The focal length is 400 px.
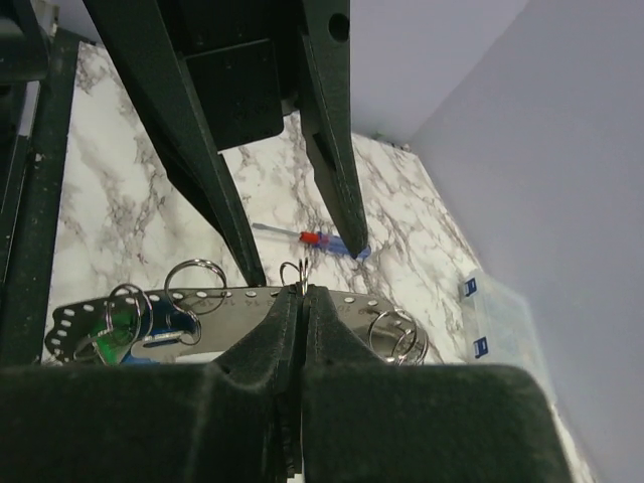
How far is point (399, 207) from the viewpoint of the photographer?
2.487ft

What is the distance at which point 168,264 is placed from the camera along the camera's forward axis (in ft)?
1.378

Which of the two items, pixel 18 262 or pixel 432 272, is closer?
pixel 18 262

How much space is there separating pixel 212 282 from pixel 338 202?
31.7 cm

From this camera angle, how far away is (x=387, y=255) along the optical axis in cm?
64.3

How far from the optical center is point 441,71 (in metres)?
0.849

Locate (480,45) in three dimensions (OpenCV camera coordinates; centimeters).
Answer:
(32.6, -41.7, 82.0)

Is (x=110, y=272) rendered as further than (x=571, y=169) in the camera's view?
No

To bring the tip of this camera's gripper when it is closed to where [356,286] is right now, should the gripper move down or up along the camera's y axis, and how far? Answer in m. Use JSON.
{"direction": "down", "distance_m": 0.039}

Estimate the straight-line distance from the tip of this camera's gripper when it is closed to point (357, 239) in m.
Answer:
0.028

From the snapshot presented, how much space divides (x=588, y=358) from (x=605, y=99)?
16.73 inches

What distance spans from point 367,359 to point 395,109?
90.0cm

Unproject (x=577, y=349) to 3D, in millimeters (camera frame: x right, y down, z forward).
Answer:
(415, 173, 642)

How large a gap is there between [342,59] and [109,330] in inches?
5.30

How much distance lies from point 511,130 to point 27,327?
2.685 ft

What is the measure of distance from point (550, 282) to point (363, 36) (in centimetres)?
56.1

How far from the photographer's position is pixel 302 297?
12.8 cm

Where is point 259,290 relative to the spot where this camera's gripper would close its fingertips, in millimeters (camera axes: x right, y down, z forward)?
(-20, -2, 4)

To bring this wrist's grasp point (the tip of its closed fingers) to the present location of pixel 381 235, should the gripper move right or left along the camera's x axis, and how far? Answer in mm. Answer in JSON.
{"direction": "right", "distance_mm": 102}

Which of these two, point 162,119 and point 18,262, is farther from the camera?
point 18,262

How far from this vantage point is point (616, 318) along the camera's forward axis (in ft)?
1.972

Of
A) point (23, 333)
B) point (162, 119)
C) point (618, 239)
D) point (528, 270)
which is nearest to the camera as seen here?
point (162, 119)

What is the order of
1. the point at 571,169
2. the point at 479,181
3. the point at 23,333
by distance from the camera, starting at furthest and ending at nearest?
the point at 479,181 > the point at 571,169 > the point at 23,333

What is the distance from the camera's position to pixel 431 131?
94.4 centimetres

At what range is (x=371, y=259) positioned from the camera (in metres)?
0.614

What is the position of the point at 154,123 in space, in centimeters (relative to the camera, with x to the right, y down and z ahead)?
(-6.7, -4.7, 15.4)

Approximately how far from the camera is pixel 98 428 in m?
0.030
